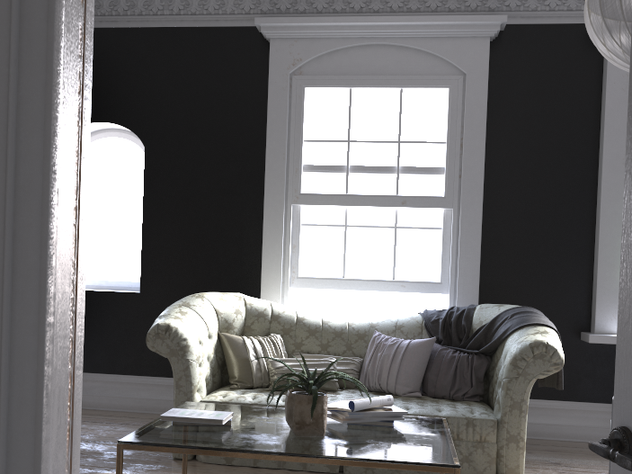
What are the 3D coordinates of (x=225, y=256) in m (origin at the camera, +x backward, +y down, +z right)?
(-7.06, 0.18, -0.81)

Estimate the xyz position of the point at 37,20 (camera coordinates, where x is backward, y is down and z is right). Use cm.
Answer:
(-67, -18, -23)

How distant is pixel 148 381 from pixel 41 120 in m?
6.66

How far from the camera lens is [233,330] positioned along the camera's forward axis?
610cm

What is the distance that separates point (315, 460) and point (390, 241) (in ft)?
12.5

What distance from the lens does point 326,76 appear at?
6.93 meters

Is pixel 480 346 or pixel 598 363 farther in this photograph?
pixel 598 363

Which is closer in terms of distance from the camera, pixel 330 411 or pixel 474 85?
pixel 330 411

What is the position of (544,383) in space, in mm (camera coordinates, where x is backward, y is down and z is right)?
(-5800, 1066, 1656)

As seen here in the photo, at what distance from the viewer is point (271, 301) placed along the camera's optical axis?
649cm

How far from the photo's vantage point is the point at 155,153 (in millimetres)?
7174

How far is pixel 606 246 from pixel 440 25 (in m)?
2.26

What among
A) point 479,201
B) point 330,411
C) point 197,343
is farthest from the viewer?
point 479,201

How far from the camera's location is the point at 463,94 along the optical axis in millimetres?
6814

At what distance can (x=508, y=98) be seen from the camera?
6.86 meters

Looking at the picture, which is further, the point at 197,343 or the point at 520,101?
the point at 520,101

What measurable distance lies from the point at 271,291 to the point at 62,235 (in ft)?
20.3

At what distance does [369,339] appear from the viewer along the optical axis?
622 centimetres

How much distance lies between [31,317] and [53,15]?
0.83ft

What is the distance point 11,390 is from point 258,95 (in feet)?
21.6

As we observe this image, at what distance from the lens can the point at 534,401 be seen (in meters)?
6.71

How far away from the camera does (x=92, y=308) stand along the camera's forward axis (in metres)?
7.17

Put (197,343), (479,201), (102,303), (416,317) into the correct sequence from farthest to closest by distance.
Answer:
(102,303), (479,201), (416,317), (197,343)
